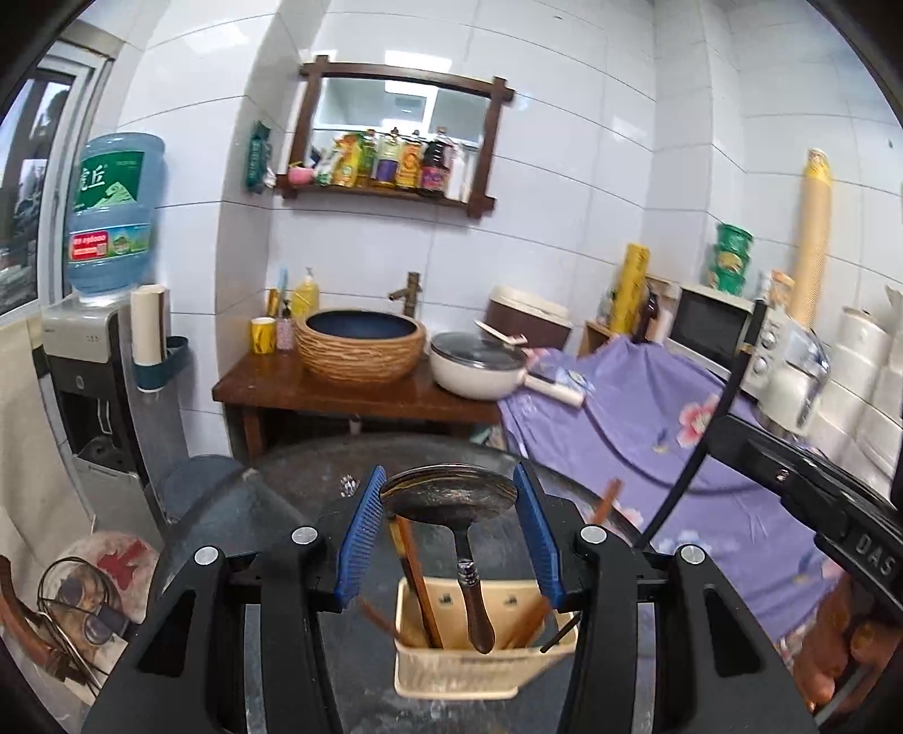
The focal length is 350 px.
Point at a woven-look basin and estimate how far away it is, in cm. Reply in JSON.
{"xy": [343, 345], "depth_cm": 81.9}
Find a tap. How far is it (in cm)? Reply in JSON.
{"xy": [412, 289], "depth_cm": 112.5}
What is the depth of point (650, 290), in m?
1.067
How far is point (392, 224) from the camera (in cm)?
111.3
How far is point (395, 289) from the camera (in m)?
1.205
